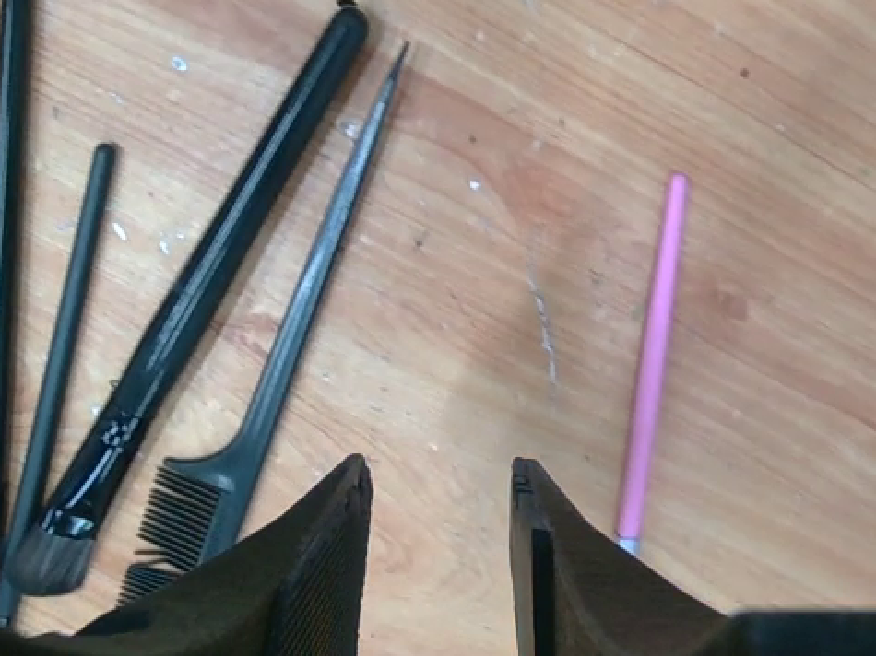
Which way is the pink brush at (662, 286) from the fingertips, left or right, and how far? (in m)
Right: 0.048 metres.
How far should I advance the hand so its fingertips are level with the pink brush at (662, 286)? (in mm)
Roughly 48 millimetres.
